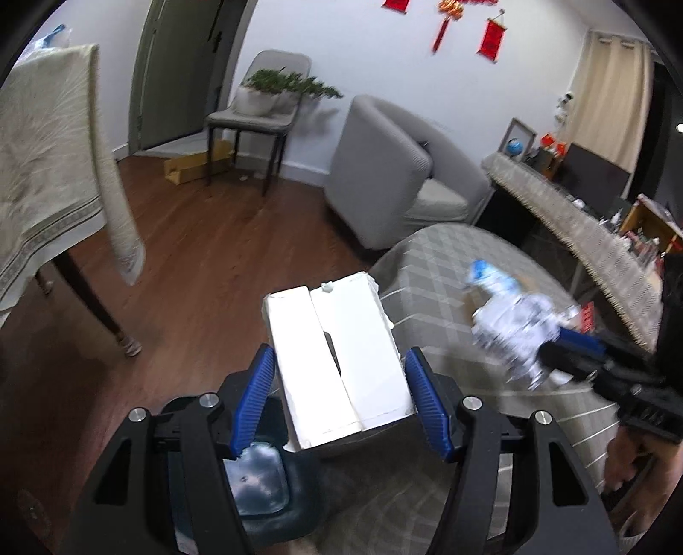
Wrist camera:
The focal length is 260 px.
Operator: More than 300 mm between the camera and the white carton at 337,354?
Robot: no
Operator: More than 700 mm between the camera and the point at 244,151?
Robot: yes
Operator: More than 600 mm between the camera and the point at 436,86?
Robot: yes
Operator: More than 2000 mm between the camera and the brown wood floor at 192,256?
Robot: no
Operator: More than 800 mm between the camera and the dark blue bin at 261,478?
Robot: no
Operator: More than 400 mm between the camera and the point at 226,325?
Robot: yes
